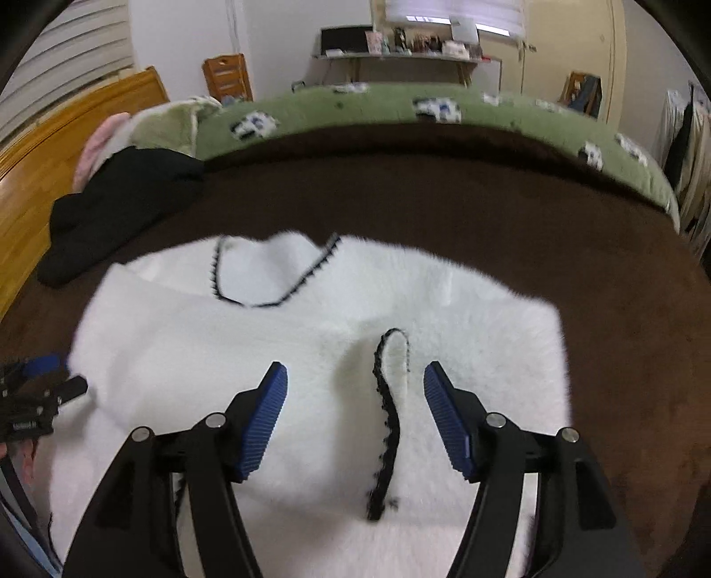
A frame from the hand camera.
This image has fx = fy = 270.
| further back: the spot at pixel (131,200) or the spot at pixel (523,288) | the spot at pixel (131,200) |
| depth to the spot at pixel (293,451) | 13.5 centimeters |
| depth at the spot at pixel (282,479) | 12.4 centimeters |
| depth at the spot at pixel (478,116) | 40.9 centimeters |
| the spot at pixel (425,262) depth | 25.7 centimeters |
